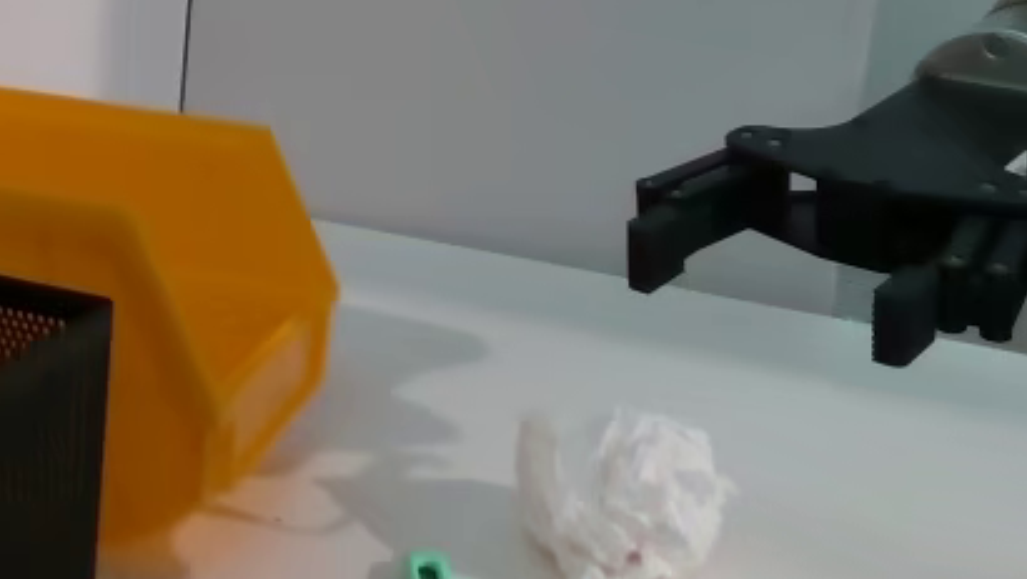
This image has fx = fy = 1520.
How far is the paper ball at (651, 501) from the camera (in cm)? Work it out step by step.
True span ≈ 7.1 cm
Edges: (520, 510), (727, 497)
Span in pixels = √((727 - 520)² + (510 - 497)²) = 207 px
Depth = focal length × true span / span in pixels = 1520 × 7.1 / 207 = 52.1 cm
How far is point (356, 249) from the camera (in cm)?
89.4
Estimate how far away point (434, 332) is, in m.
0.760
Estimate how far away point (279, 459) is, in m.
0.591
